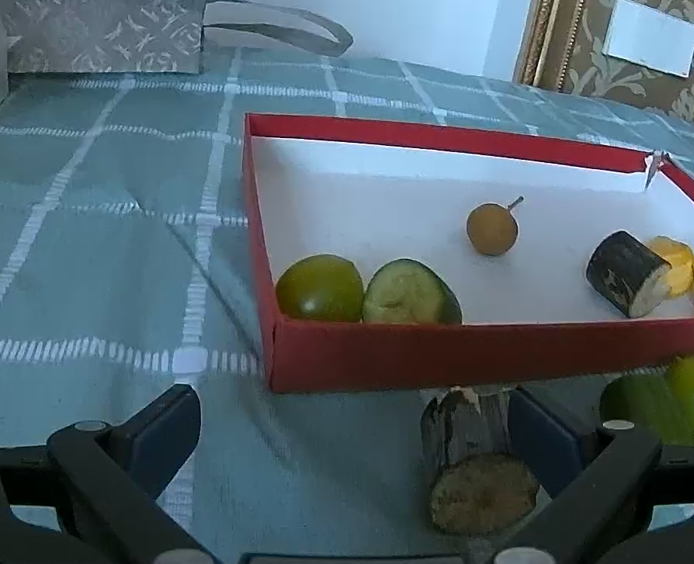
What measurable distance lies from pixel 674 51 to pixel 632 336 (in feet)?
2.474

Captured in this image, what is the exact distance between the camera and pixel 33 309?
0.692ft

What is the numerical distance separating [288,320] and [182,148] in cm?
21.3

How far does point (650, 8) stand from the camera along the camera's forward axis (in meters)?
0.700

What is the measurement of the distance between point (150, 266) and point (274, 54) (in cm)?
40.1

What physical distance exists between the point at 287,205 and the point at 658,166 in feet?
0.974

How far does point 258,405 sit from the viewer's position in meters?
0.195

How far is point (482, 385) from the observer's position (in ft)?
0.715

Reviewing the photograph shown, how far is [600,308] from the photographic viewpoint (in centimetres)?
27.7

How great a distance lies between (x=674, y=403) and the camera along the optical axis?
0.183 metres

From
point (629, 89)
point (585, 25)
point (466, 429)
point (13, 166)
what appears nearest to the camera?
point (466, 429)

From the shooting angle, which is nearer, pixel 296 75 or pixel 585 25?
pixel 296 75

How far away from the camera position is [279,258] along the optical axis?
0.872 ft

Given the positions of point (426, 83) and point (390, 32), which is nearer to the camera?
point (426, 83)

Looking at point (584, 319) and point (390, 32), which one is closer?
point (584, 319)

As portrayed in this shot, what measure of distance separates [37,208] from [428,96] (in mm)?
380

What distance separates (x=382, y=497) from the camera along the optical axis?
0.172m

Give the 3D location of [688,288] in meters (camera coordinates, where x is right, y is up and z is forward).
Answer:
(0.194, -0.006, 0.289)

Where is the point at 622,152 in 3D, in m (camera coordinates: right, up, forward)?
(0.210, 0.097, 0.399)

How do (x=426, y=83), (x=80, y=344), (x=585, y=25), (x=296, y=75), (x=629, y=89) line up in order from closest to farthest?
(x=80, y=344) < (x=296, y=75) < (x=426, y=83) < (x=585, y=25) < (x=629, y=89)

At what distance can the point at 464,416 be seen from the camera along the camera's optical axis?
0.515 feet

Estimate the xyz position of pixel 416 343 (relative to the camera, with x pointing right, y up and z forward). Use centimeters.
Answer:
(2.3, -2.1, 19.4)

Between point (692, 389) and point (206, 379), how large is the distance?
18.6 centimetres
